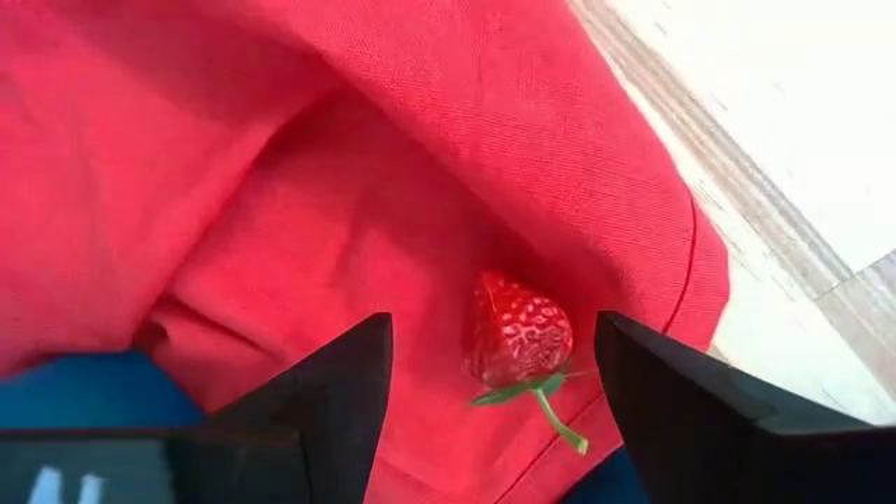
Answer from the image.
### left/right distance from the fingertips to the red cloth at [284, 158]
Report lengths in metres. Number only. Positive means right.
-0.061

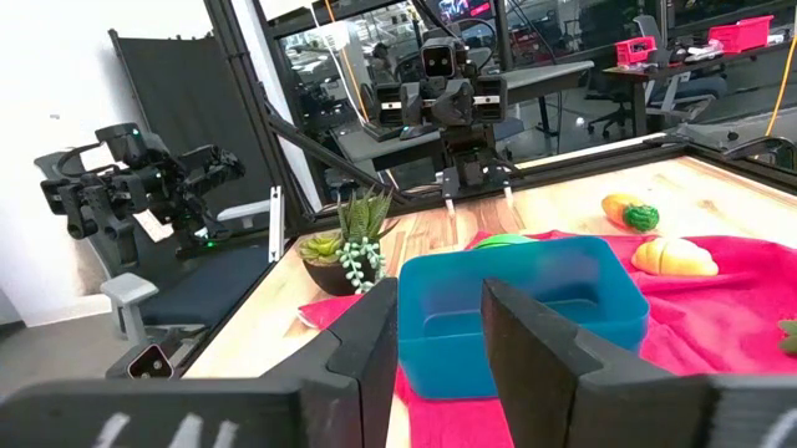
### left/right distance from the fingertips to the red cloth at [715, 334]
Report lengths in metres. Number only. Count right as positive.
0.226

